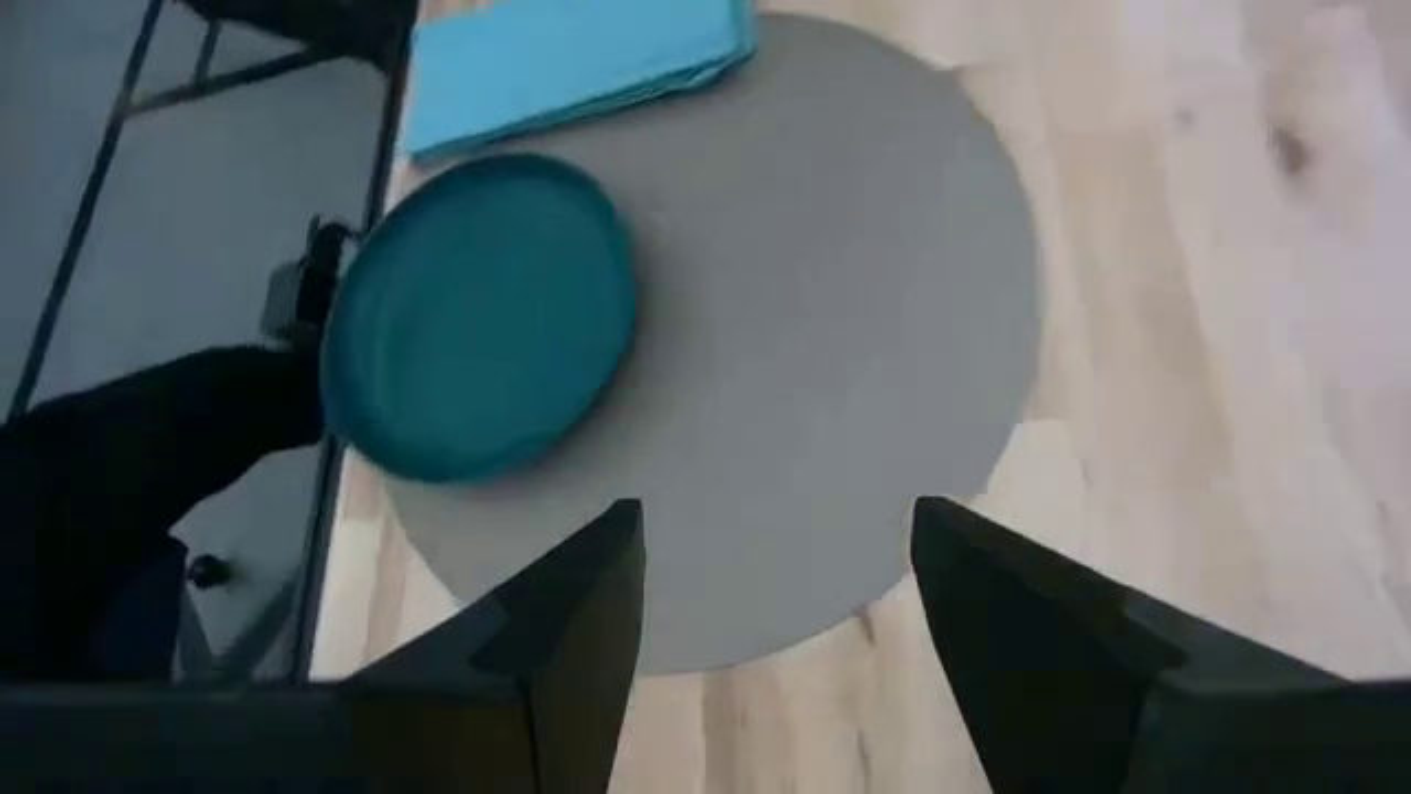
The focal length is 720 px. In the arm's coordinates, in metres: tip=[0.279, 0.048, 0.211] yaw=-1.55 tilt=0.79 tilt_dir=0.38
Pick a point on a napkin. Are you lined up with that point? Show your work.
Napkin: at (525, 65)
Going straight down, the gripper lands at: (905, 622)
Error right in the image: about -0.207 m
Error up in the image: about 0.350 m
Image right, in the arm's axes = (cos(yaw), sin(yaw)) = (cos(-1.55), sin(-1.55)) = (0.021, -1.000)
Image up, in the arm's axes = (-sin(yaw), cos(yaw)) = (1.000, 0.021)
Move = error right * image right + error up * image up = -0.207 * (0.021, -1.000) + 0.350 * (1.000, 0.021) = (0.346, 0.214) m
New position = tip + move = (0.279, 0.048) + (0.346, 0.214) = (0.625, 0.262) m
Length of the move = sqrt(0.346^2 + 0.214^2) = 0.407 m
Lined up (within 0.02 m)? 0.407 >= 0.02, so no
